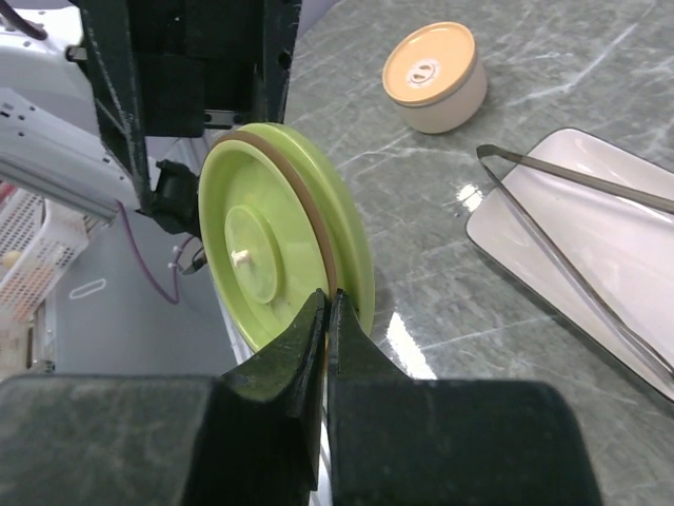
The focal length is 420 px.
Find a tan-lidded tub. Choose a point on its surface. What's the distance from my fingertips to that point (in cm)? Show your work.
Where the fingertips would meet: pixel (330, 302), depth ≈ 14.9 cm
Tan-lidded tub: pixel (434, 78), depth ≈ 48.1 cm
Ahead = object depth − fingertip depth = 48.1 − 14.9 = 33.2 cm
Right of the fingertips ≈ 11.0 cm
Down from the fingertips ≈ -21.9 cm
Distance = √(ahead² + right² + down²) = √(33.2² + 11.0² + (-21.9)²) = 41.3 cm
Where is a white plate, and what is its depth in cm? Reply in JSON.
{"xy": [618, 241], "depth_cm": 37.1}
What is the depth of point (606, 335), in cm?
34.2
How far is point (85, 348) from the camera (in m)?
0.77
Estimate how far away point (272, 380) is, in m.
0.07
